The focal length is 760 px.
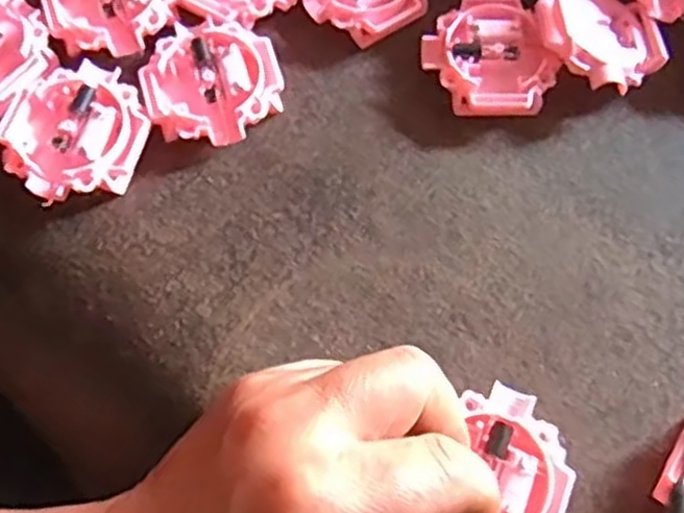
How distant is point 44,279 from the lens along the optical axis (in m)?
0.290

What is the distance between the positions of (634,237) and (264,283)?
143 millimetres

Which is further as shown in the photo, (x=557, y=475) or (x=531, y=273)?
(x=531, y=273)

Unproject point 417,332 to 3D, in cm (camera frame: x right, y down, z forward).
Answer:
(2.8, 2.7, 28.0)

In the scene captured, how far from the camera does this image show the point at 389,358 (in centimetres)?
22.6

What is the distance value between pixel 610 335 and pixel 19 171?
226mm

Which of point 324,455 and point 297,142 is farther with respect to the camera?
point 297,142

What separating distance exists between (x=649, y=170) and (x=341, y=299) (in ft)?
0.440

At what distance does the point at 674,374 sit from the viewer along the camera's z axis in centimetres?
27.2

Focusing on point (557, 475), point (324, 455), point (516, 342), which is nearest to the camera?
point (324, 455)

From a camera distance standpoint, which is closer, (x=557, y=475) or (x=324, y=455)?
(x=324, y=455)

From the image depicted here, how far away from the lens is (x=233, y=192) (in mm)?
297

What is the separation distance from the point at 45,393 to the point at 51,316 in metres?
0.042

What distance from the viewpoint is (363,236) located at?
0.291 metres

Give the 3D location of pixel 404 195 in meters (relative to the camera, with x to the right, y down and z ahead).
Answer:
(0.024, -0.024, 0.295)

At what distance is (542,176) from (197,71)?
0.143 meters

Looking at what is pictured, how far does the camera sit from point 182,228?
29.2cm

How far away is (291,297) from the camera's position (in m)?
0.284

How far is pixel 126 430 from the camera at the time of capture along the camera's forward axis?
0.953ft

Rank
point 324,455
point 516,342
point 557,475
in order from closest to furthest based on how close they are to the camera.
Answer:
point 324,455 < point 557,475 < point 516,342

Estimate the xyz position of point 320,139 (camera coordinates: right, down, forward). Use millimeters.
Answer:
(-8, -47, 303)

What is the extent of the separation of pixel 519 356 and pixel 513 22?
0.443 ft

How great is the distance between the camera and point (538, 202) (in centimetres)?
29.3
